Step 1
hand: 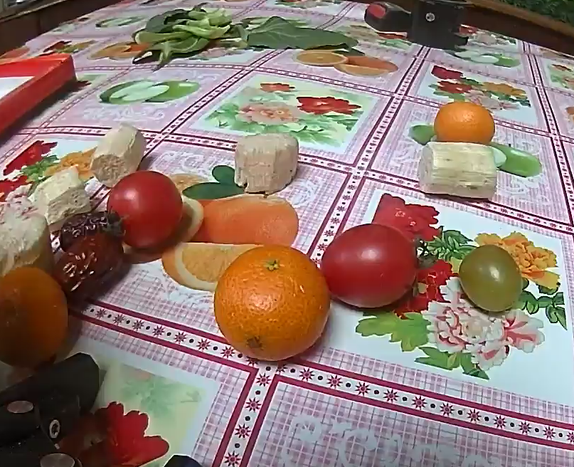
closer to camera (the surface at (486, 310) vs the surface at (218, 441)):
the surface at (218, 441)
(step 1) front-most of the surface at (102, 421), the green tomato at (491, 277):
the surface at (102, 421)
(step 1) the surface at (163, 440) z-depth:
0.118 metres
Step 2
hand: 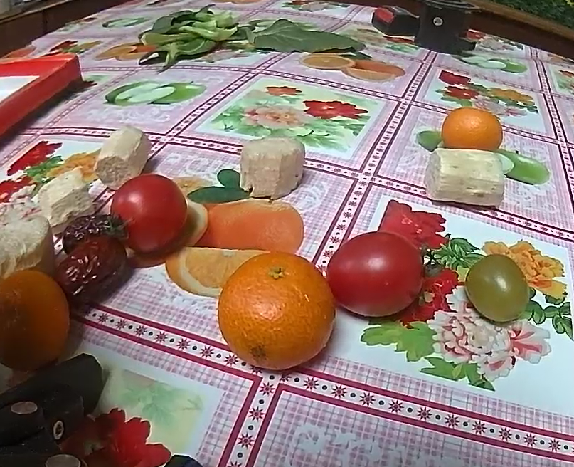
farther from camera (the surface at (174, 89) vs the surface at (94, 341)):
the surface at (174, 89)
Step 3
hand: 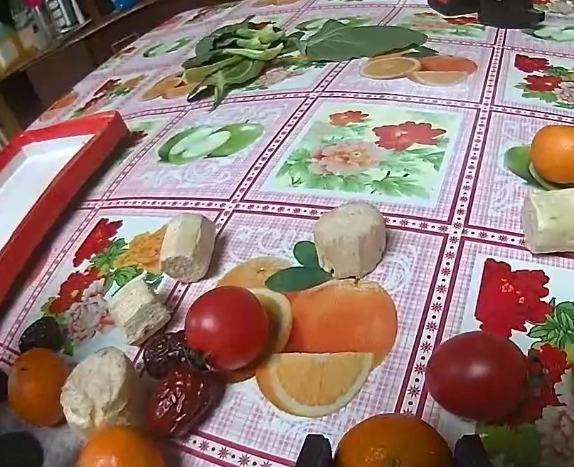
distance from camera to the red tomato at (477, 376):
0.115 metres
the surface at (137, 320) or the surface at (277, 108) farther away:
the surface at (277, 108)
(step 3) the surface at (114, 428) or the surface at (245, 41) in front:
the surface at (114, 428)
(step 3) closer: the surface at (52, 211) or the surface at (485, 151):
the surface at (485, 151)
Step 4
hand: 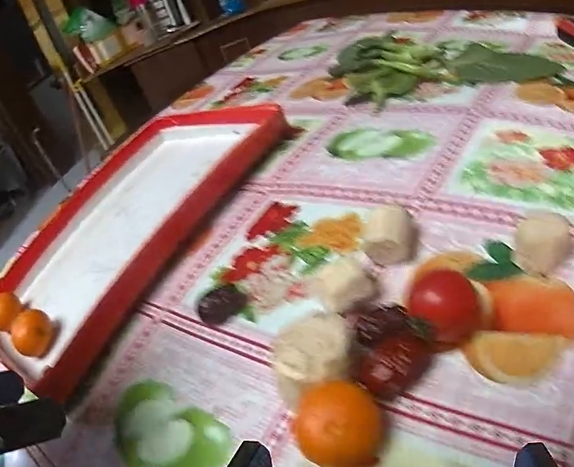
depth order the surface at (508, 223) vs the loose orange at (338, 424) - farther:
the surface at (508, 223)
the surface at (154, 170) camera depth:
0.451 metres
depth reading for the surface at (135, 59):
1.665 metres
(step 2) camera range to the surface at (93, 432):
0.120 metres
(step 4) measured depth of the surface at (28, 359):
0.299 metres
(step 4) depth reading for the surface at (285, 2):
1.355 metres
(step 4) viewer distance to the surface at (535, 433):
0.132 metres
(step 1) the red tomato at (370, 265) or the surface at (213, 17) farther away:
the surface at (213, 17)
